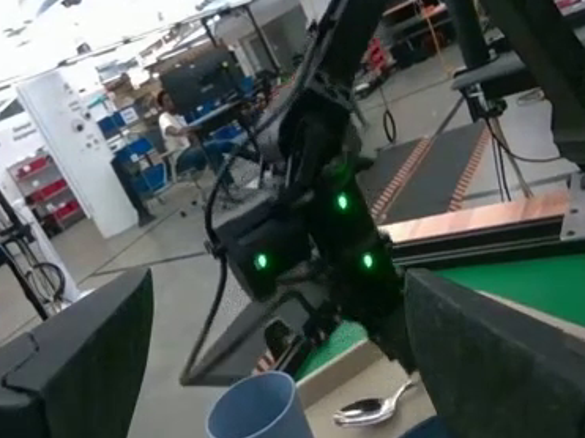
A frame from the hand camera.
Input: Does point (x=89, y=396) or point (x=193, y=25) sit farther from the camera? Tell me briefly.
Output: The more distant is point (x=193, y=25).
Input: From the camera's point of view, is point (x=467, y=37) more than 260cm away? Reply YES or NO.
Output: NO
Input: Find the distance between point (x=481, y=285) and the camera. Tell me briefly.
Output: The camera is 70.5cm from point (x=481, y=285).
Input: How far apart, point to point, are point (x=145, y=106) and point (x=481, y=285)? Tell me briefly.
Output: My estimate is 497.5cm.
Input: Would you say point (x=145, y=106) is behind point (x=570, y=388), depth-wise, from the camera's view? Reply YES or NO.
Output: YES
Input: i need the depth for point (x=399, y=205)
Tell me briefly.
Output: 289.6cm.
